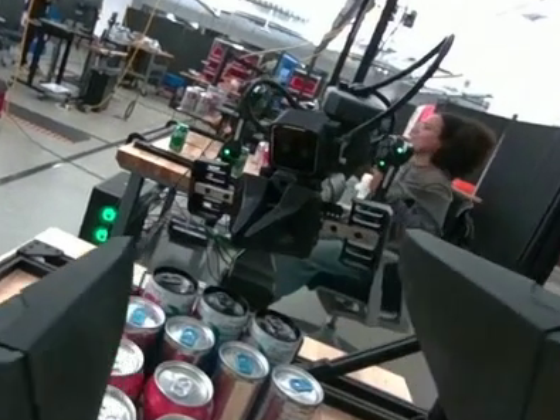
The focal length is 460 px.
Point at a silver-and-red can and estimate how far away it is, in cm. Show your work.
Position in the image: (170, 288)
Opposite edges: (148, 279), (194, 302)
Size in the image = √((194 − 148)² + (302 − 279)²) = 51 px
Actual size ≈ 5.5 cm
Distance = focal length × actual size ÷ size in the image = 460 × 5.5 ÷ 51 = 49.6 cm
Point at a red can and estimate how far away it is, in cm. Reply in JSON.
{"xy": [145, 322], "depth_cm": 45.3}
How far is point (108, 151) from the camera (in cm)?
481.5
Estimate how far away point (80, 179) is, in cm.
381.5
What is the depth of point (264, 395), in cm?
44.6
